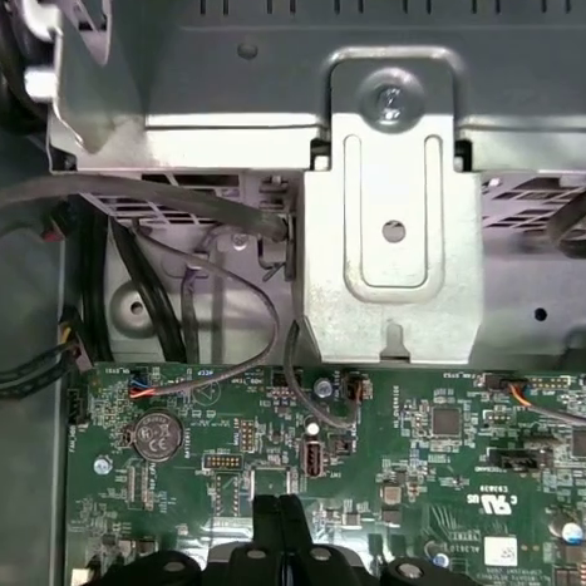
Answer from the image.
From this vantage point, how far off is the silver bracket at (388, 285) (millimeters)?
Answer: 133 mm
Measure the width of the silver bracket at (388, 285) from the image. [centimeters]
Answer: 4.8 cm
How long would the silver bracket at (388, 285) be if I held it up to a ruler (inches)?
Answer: 3.2 in
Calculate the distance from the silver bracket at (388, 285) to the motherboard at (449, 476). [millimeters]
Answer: 121 mm
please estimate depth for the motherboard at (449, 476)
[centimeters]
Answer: 20.9 cm
